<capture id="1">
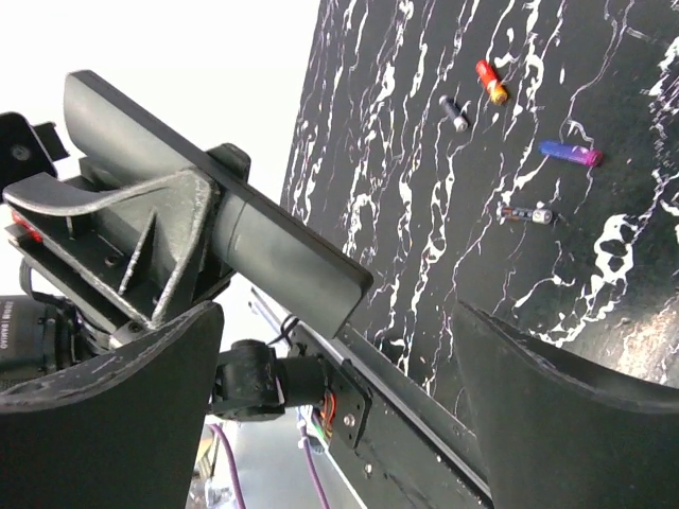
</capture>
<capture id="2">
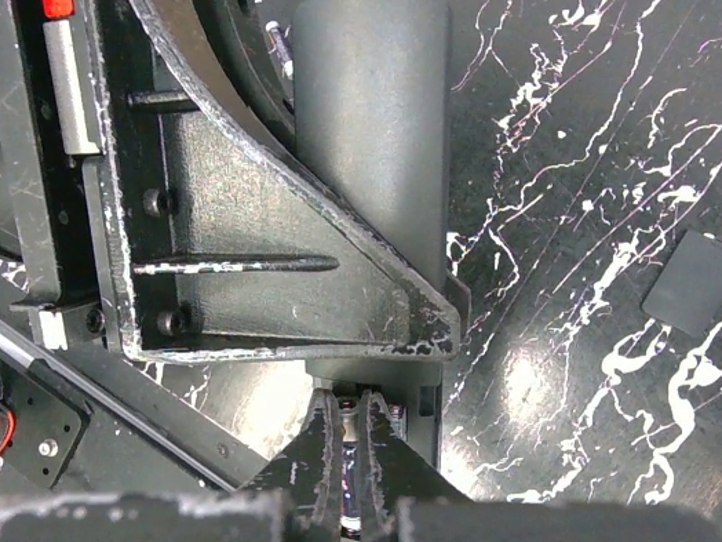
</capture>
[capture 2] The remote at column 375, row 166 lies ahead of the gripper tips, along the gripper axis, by 1.2 in.
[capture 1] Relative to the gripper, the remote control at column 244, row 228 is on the left.
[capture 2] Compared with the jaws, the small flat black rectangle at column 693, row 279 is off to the right.
